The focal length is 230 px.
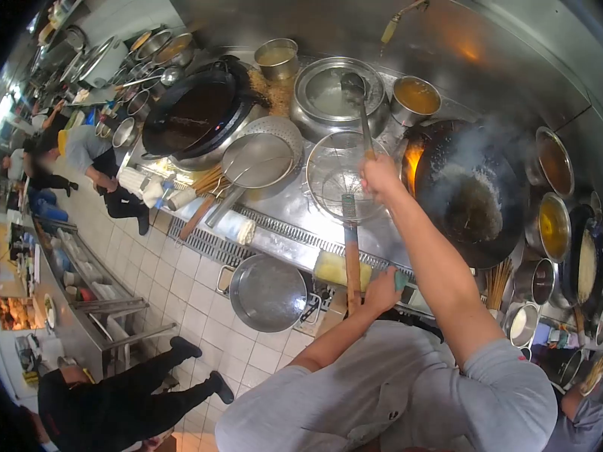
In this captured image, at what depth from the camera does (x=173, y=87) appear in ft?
2.76

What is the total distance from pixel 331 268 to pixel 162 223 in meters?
1.61

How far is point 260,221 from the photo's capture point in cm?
81.5

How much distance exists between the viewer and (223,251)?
5.149 ft

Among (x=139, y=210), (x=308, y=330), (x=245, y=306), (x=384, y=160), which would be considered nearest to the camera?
(x=384, y=160)

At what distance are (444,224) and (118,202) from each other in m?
1.92

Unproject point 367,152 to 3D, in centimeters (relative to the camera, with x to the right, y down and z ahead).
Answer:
(15.5, -17.5, 51.3)

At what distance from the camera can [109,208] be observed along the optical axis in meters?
1.25

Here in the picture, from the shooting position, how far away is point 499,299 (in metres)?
0.55

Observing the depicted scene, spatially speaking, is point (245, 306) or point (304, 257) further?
point (245, 306)

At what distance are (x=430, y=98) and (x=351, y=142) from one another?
1.271 feet

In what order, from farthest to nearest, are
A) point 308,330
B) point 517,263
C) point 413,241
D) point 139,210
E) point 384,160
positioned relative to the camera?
point 139,210, point 308,330, point 517,263, point 384,160, point 413,241

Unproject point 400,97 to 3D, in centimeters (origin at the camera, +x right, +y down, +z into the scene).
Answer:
(34.7, -46.4, 68.4)

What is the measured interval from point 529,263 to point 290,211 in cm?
93.5

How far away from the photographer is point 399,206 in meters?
0.40

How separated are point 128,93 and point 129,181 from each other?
0.61m

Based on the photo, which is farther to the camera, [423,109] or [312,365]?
[423,109]

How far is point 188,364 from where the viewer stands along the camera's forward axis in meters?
1.41

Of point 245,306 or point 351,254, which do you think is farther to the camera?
point 245,306

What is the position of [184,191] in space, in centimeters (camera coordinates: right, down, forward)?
(-39.5, -11.5, 70.6)

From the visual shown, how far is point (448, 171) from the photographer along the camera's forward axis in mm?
643

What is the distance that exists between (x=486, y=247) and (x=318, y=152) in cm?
68.7

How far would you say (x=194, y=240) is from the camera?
5.256ft
